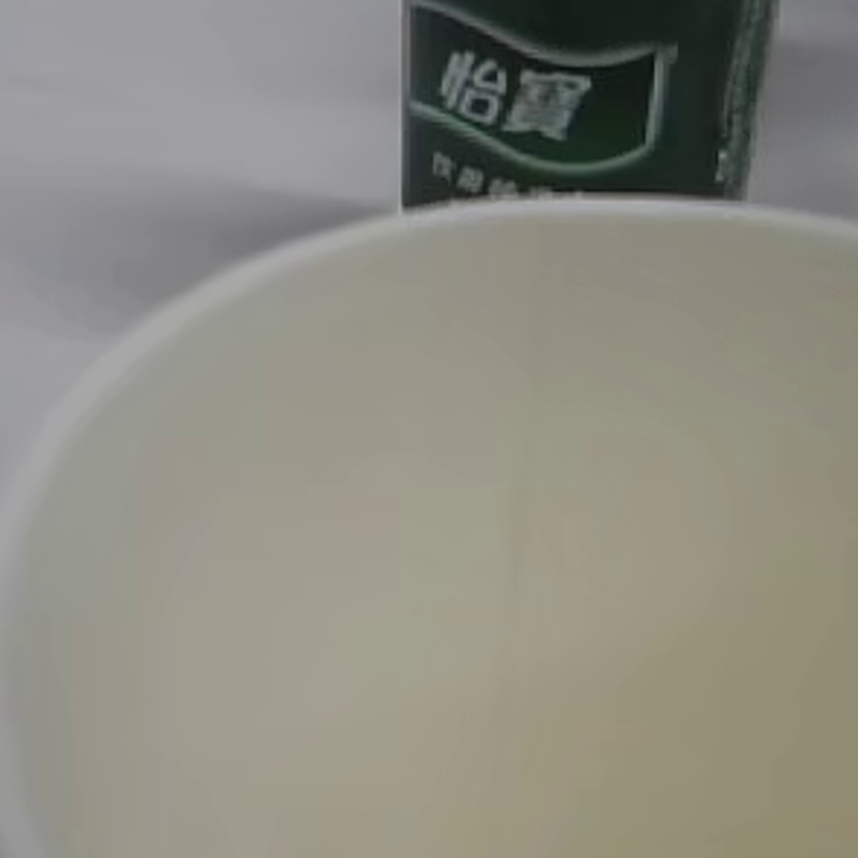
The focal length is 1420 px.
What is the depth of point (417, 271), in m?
0.104
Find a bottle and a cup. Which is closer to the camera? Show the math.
Bottle: at (588, 21), depth ≈ 19.4 cm
Cup: at (679, 748), depth ≈ 13.5 cm
Depths: 13.5 < 19.4
Answer: cup
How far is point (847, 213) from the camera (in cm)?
30.6
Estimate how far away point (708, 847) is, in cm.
14.0
